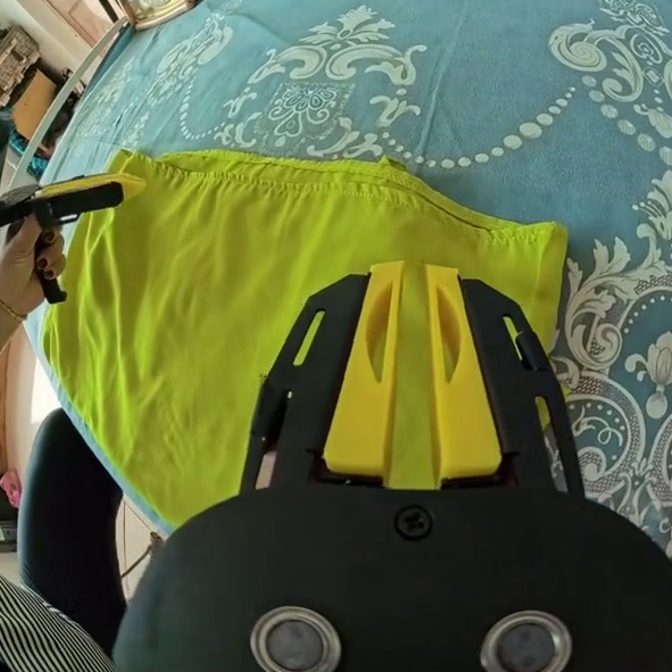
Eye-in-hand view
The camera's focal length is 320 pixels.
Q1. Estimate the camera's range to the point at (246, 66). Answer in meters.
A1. Approximately 0.449 m.

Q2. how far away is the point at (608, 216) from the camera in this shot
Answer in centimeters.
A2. Approximately 20.5 cm.

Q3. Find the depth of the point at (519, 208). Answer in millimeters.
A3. Approximately 245 mm.

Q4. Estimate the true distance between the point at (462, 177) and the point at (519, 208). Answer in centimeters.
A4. Approximately 6.8 cm.

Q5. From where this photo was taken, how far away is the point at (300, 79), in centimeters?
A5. Approximately 38.7 cm.

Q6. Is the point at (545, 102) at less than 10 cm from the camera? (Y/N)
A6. N.

